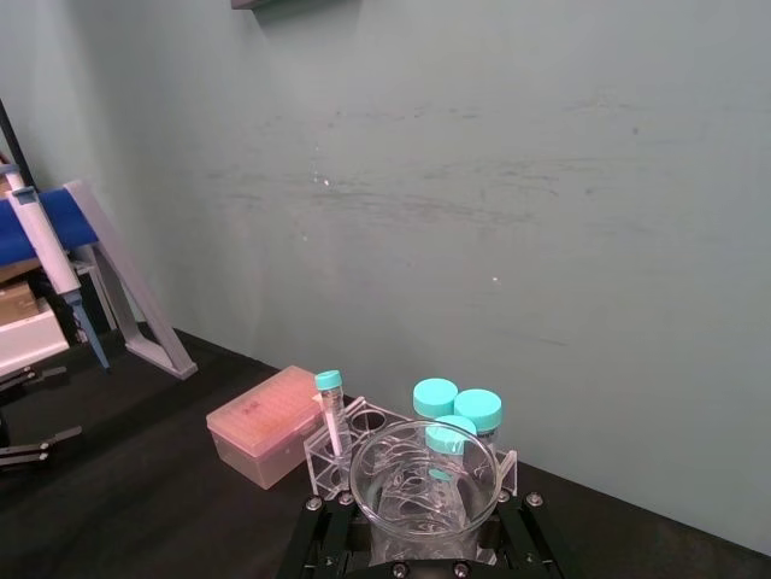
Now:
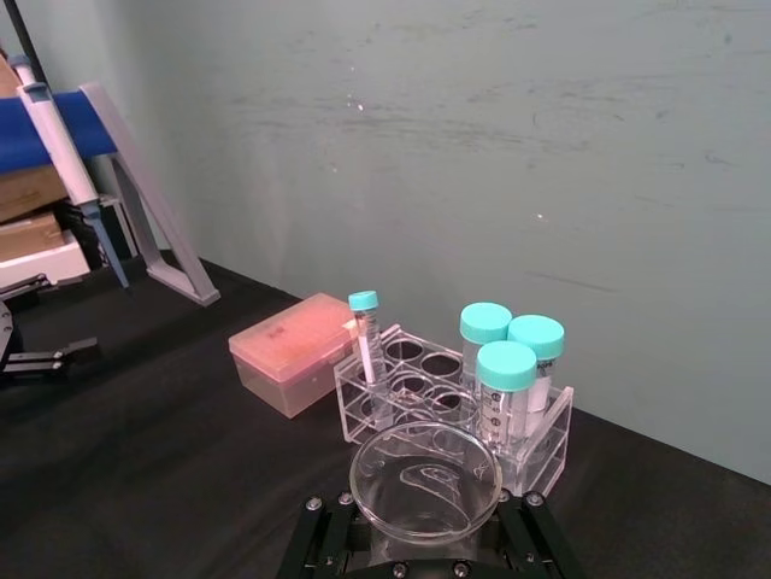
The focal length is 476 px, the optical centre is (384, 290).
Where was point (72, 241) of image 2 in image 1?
[47, 310]
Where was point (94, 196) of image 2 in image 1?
[76, 284]
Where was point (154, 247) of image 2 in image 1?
[132, 321]
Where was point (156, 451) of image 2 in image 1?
[137, 531]
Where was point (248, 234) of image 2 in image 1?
[224, 299]
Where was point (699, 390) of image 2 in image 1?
[651, 434]
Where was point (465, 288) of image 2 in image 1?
[433, 346]
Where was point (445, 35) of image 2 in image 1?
[398, 122]
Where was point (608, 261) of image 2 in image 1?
[559, 318]
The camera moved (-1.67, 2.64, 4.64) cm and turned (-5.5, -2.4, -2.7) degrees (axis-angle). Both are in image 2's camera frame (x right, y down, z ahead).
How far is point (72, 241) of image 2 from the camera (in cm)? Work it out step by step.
Match in image 1: (47, 310)
Lens distortion: small
Without the rotation = (47, 310) rotated by (5.5, 2.4, 2.7) degrees = (76, 249)
Disparity in y = 249 - 241 = 8 px, too small to triangulate
Depth by eye ≈ 169.3 cm
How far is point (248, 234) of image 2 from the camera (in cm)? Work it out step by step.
Match in image 1: (224, 299)
Lens distortion: small
Without the rotation = (224, 299) rotated by (5.5, 2.4, 2.7) degrees = (246, 246)
Disparity in y = 246 - 234 = 12 px
Pixels from centre = 246 - 290 = -44 px
Depth = (focal length × move down - pixels from centre × move ahead) / disparity = (476 × 2.64 - (-44) × 4.64) / 12 = (1256.64 - (-204.16)) / 12 = 1460.8 / 12 = 121.7 cm
